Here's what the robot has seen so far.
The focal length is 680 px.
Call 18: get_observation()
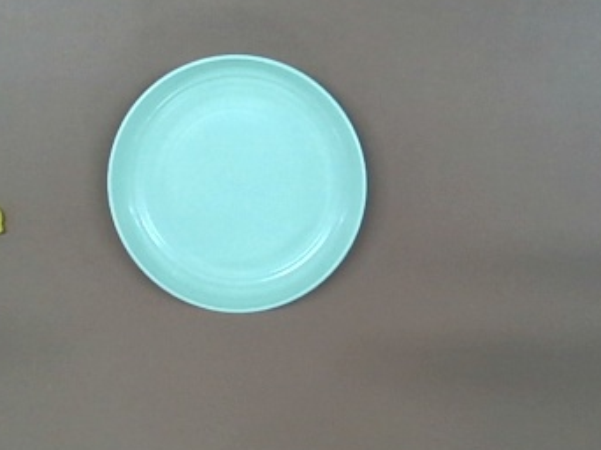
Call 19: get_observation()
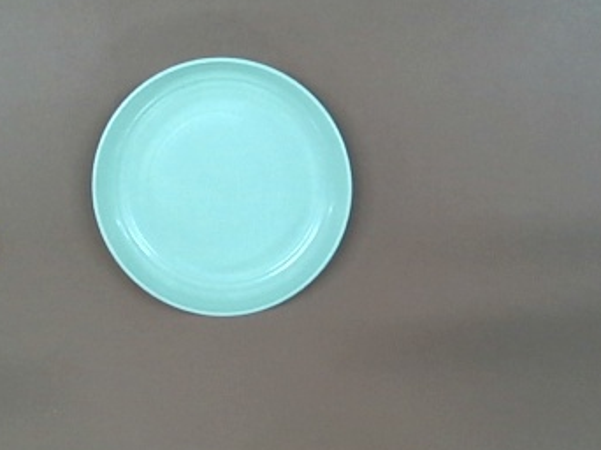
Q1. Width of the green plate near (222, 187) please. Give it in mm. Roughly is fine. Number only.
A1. 199

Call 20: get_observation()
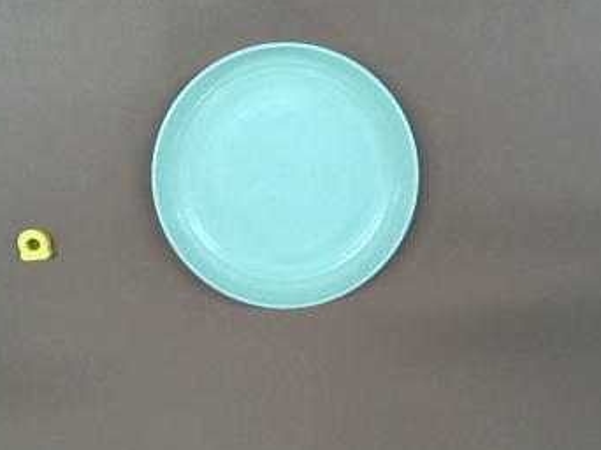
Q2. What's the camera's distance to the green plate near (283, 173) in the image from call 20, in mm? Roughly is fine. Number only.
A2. 525

